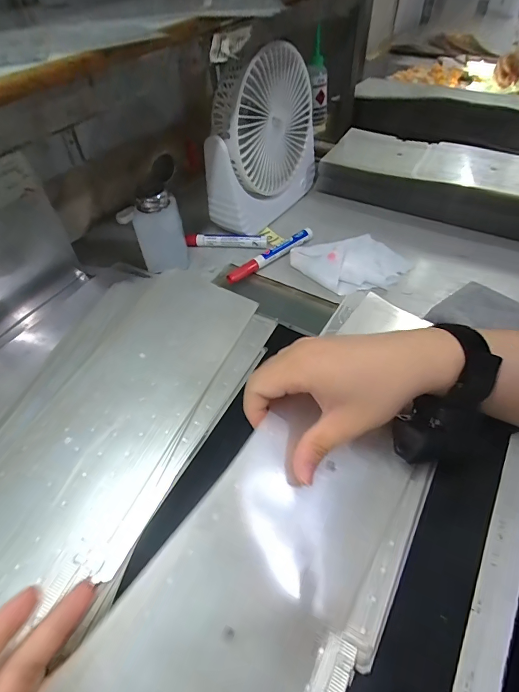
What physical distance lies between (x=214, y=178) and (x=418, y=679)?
0.51m

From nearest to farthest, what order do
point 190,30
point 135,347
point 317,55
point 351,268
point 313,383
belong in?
point 313,383 → point 190,30 → point 135,347 → point 351,268 → point 317,55

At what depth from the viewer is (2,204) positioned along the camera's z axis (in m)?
0.39

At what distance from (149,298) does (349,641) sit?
1.158ft

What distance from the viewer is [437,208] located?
1.734 feet

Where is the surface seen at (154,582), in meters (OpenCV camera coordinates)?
(-0.060, 0.136, 0.215)

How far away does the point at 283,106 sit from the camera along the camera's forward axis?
465 mm

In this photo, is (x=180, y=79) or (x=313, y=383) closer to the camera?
(x=313, y=383)

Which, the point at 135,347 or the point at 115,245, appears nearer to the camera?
the point at 135,347

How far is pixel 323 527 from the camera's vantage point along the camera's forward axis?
0.841ft

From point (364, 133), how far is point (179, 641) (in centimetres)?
68.5

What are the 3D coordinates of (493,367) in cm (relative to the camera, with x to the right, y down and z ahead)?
(16.1, 1.5, 25.7)

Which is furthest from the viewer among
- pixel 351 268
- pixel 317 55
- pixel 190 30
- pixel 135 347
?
pixel 317 55

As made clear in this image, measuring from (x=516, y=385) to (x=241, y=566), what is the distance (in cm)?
25.1

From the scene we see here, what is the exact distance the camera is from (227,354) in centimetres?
38.7

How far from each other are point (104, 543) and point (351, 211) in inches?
21.22

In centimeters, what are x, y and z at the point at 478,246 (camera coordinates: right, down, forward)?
(29.5, -13.4, 50.4)

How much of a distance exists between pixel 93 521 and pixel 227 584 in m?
0.12

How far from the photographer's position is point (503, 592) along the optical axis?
248mm

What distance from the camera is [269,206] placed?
537mm

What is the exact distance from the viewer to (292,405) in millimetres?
282

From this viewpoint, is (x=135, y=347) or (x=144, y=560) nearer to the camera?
(x=144, y=560)

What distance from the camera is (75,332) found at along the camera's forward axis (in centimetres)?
39.7
